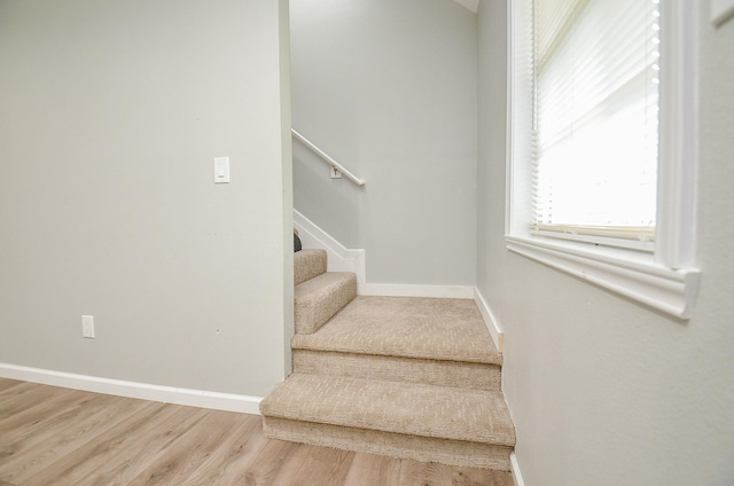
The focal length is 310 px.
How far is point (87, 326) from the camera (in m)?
1.716
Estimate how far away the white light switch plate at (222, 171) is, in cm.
147.2
